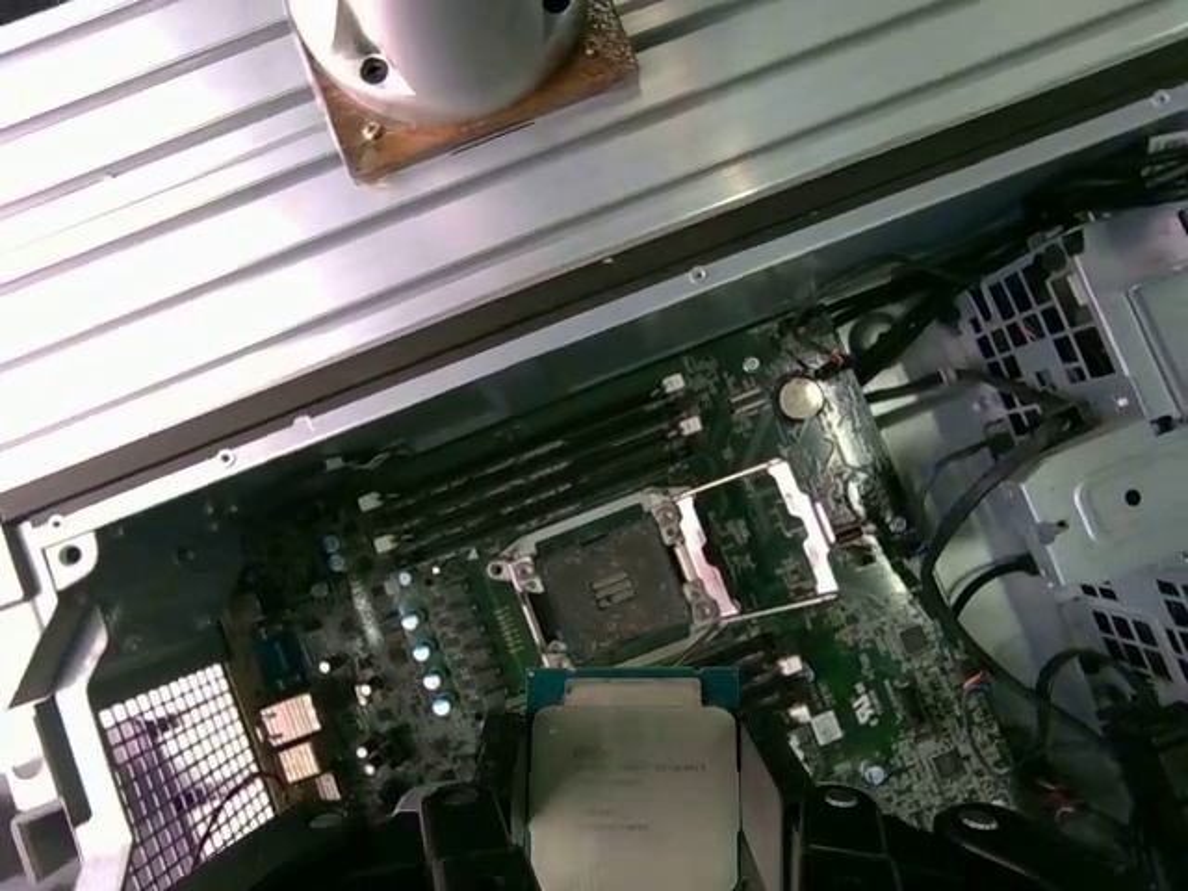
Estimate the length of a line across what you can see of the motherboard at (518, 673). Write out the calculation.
Actual span ≈ 29.6 cm
Edge pixels: (273, 749), (909, 554)
Span in pixels = √((909 - 273)² + (749 - 554)²) = 665 px
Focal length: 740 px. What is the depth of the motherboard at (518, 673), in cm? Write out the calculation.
Distance = focal length · actual span / span in pixels = 740 · 29.6 / 665 = 32.9 cm
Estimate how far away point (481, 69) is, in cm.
33.8
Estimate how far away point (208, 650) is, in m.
0.30
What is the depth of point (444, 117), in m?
0.36
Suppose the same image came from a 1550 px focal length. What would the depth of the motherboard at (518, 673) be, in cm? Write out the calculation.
Distance = focal length · actual span / span in pixels = 1550 · 29.6 / 665 = 69.0 cm
